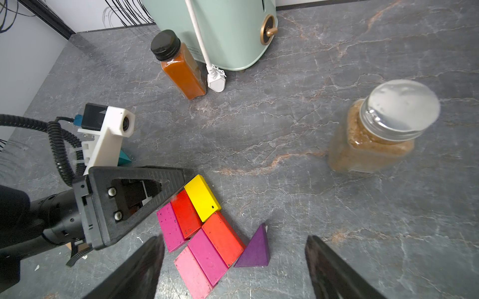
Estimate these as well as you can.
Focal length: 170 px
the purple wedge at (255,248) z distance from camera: 20 centimetres
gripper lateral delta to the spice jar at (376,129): Right 11 centimetres
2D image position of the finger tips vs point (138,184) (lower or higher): Lower
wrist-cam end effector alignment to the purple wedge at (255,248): Right 2 centimetres and down 10 centimetres
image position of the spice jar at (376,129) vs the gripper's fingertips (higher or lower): Higher
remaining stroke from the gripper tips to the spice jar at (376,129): 6 centimetres
